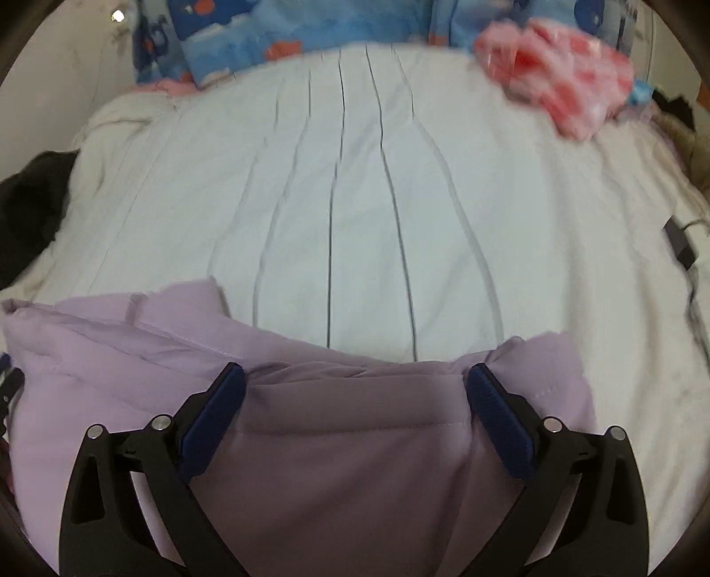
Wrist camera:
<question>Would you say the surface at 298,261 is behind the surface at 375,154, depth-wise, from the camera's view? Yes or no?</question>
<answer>No.</answer>
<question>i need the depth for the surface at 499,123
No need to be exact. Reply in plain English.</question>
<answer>The surface at 499,123 appears at a camera distance of 0.27 m.</answer>
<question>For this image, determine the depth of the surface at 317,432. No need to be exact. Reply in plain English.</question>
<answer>The estimated depth of the surface at 317,432 from the camera is 0.13 m.</answer>
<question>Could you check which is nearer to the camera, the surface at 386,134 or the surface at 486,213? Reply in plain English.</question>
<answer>Between the surface at 486,213 and the surface at 386,134, the nearer to the camera turns out to be the surface at 486,213.</answer>
